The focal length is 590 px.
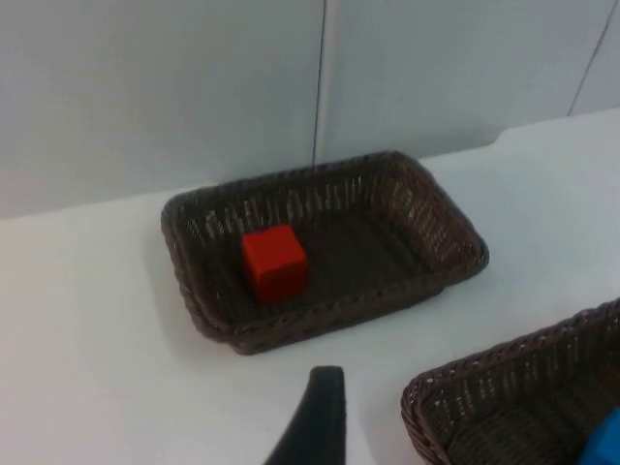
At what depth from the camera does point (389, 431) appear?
517 mm

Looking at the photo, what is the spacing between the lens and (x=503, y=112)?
0.83m

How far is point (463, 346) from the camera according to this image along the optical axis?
1.913 ft

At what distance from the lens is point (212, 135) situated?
2.246 feet

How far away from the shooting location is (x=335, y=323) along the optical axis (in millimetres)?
559

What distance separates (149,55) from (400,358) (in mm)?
385

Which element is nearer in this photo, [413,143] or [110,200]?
[110,200]

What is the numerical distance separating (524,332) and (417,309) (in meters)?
0.11

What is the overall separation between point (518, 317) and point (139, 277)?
0.39 metres

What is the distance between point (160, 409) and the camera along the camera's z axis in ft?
1.71

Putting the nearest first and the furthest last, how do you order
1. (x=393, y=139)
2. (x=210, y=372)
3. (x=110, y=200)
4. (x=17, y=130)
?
(x=210, y=372) < (x=17, y=130) < (x=110, y=200) < (x=393, y=139)

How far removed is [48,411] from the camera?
51.2cm

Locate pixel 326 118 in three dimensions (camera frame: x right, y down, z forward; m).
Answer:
(0.016, -0.152, 0.725)

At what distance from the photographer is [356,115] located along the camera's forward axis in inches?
29.06

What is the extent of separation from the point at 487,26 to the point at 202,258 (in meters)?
0.43

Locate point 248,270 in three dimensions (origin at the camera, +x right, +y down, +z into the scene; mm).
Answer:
(-64, 27, 582)

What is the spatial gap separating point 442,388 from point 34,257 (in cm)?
43.8

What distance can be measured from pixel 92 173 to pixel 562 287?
530mm

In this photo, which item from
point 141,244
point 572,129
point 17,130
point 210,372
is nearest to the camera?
point 210,372

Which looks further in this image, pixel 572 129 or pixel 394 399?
pixel 572 129

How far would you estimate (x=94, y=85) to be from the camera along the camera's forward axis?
1.947 feet

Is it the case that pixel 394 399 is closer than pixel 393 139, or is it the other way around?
pixel 394 399

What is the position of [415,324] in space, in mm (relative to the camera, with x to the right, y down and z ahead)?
(102, 81, 599)
